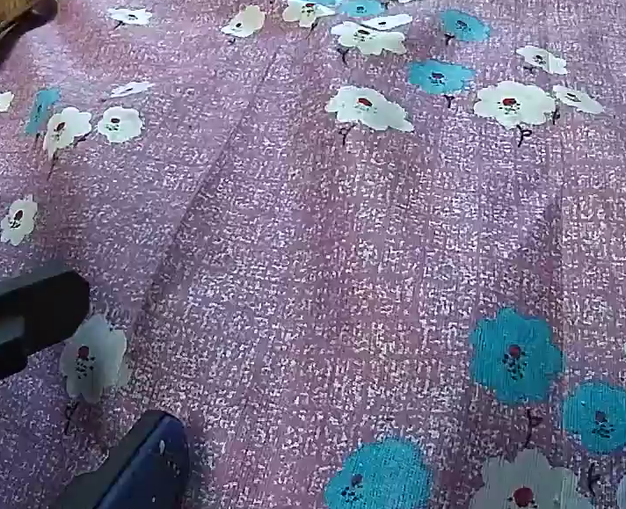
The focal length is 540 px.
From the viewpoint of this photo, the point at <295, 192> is 0.16 meters away.
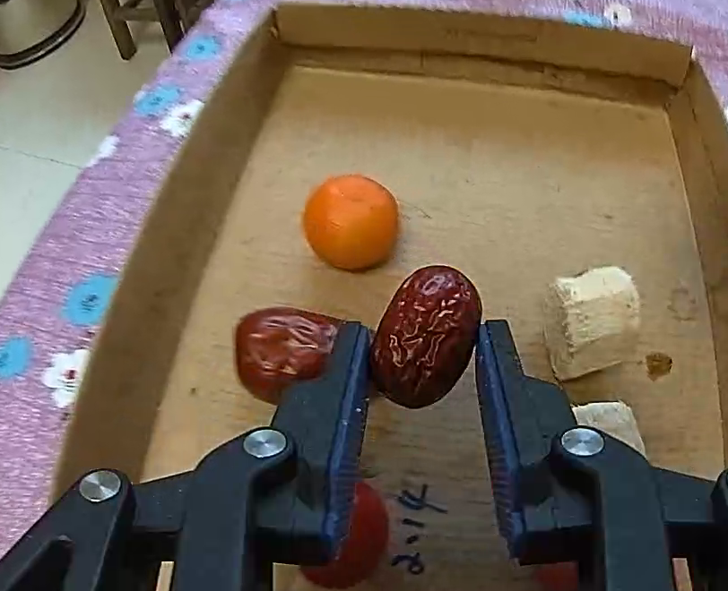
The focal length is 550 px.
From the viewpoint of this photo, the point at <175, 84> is 0.25 meters away.
